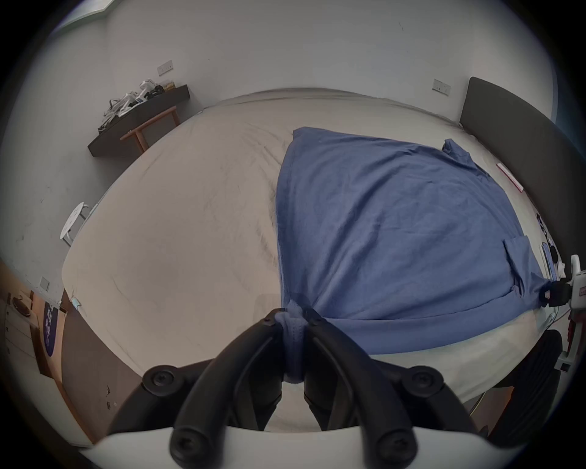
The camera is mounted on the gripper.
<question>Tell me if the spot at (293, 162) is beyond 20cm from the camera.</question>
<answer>Yes.</answer>
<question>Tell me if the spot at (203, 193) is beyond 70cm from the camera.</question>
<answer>No.</answer>
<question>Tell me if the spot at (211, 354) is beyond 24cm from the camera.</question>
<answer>No.</answer>
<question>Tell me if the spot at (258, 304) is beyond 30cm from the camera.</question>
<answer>No.</answer>
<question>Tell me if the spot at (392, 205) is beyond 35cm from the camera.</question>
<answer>No.</answer>
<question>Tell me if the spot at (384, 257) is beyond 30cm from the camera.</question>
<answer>No.</answer>
